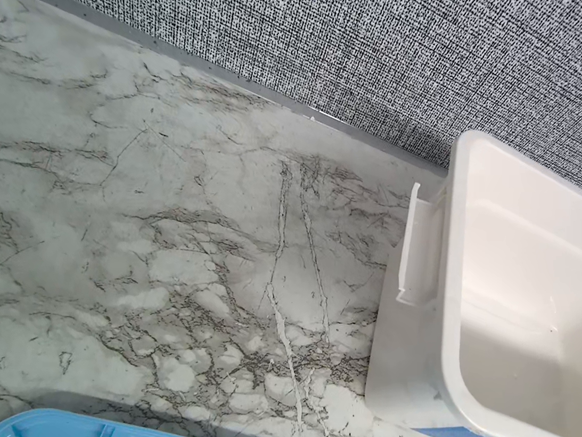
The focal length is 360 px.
Need depth of the surface at (383, 50) from the camera. No need to be exact.
47 centimetres
Distance of the tub at (449, 278) from camera < 11 centimetres?
no
Need depth of the surface at (130, 404) from the camera. No need to be exact.
29 centimetres
Next, the distance between the surface at (173, 129) and the tub at (449, 278). No need to be exact.
34 centimetres
